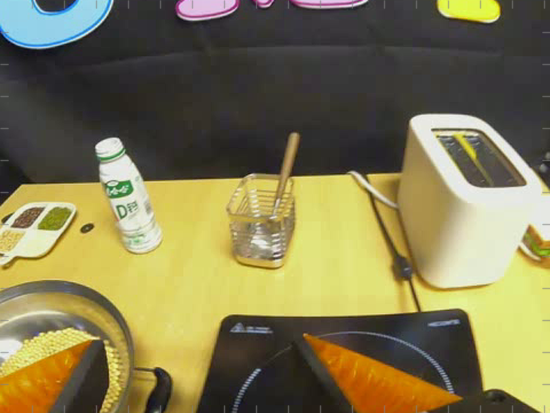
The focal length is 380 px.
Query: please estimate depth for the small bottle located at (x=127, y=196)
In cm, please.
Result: 49.7 cm.
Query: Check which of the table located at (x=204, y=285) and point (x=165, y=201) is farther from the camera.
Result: Point (x=165, y=201).
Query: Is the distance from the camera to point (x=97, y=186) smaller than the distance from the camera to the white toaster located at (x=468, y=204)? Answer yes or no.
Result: No.
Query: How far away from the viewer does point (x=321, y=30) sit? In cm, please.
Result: 64.8 cm.
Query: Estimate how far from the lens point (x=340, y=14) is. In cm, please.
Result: 62.6 cm.
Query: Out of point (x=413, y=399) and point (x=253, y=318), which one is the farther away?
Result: Point (x=253, y=318).
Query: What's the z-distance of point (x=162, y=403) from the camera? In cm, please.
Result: 31.9 cm.
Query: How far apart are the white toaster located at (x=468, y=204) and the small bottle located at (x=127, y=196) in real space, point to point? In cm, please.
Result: 44.4 cm.
